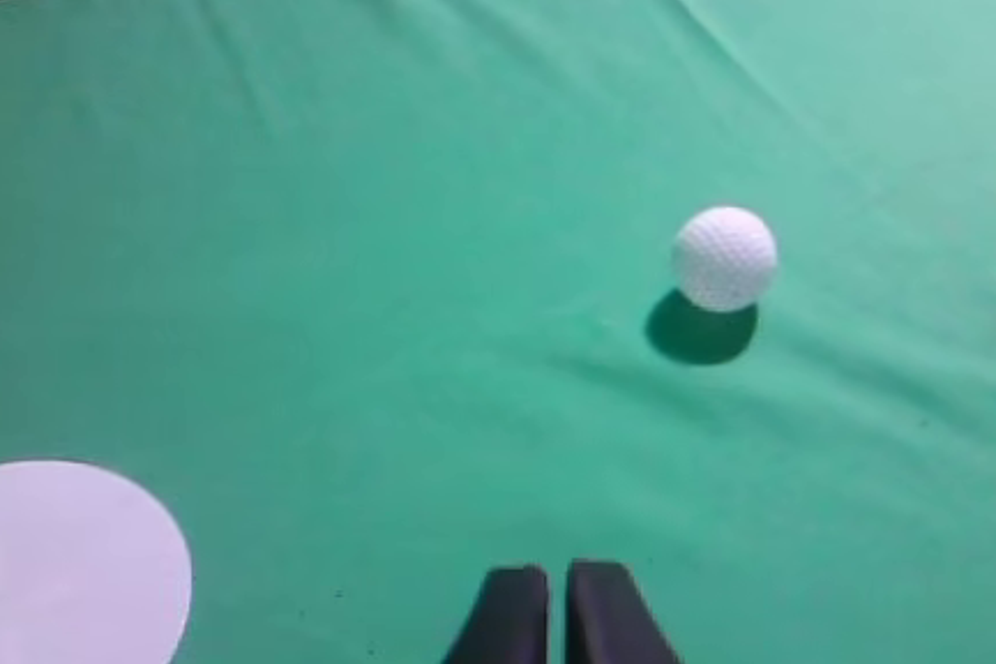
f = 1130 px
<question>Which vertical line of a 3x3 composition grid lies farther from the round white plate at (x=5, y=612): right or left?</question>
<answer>right</answer>
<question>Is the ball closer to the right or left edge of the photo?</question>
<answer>right</answer>
